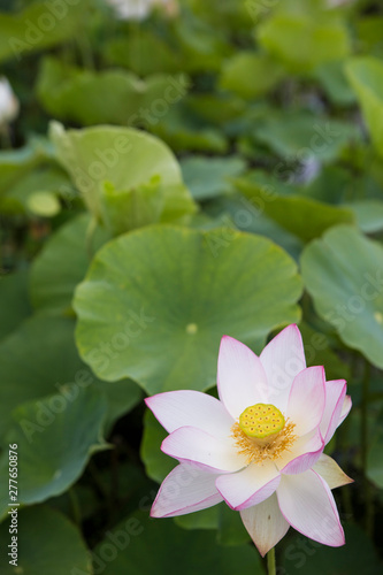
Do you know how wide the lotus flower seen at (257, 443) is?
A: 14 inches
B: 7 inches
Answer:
B
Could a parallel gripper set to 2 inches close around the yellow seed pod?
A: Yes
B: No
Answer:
A
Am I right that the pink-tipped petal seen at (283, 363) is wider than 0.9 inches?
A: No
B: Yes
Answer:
B
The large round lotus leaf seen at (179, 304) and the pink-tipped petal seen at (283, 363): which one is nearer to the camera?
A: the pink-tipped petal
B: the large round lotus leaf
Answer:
A
